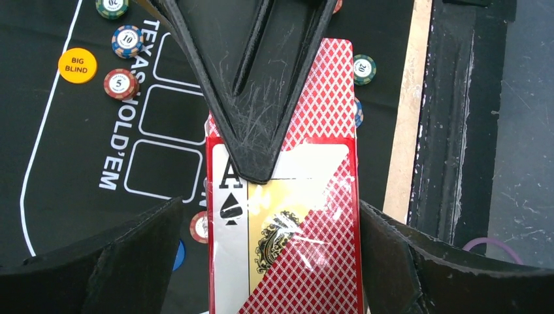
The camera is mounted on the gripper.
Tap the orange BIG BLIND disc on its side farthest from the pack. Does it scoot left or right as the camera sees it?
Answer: Right.
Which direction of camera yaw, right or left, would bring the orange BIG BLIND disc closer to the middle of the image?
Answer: Left.
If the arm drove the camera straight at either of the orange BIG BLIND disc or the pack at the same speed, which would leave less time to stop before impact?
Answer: The pack.
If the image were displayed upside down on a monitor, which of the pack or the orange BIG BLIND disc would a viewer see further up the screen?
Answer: The pack.
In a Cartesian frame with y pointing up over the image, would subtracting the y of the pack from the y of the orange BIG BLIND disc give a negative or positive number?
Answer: Positive.
